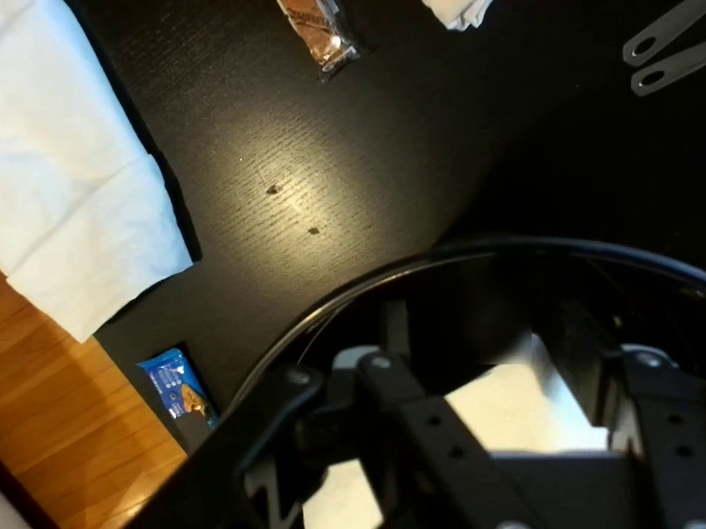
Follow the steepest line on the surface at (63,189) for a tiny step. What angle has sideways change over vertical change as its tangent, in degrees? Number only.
74
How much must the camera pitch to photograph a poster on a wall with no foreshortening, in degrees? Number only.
70
